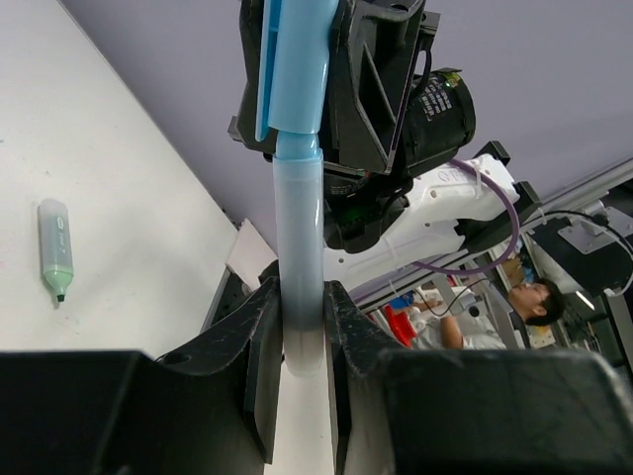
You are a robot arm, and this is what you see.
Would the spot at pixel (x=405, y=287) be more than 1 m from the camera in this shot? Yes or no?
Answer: no
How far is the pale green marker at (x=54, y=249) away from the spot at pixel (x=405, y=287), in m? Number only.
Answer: 0.648
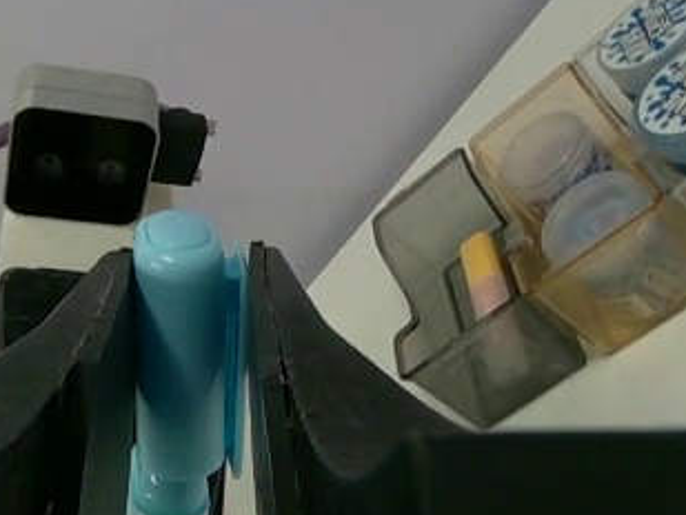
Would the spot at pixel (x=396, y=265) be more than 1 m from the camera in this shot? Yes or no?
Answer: no
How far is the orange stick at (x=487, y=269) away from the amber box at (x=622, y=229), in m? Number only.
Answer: 0.137
